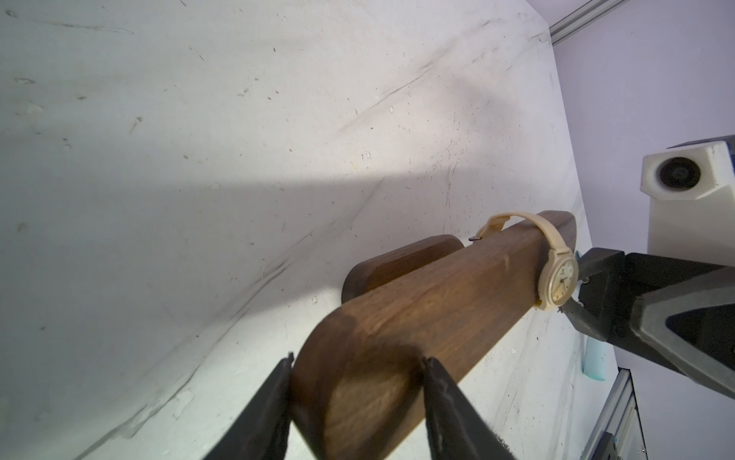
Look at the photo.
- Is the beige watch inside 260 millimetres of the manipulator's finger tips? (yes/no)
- Yes
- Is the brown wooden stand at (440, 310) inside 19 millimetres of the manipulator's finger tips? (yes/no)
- No
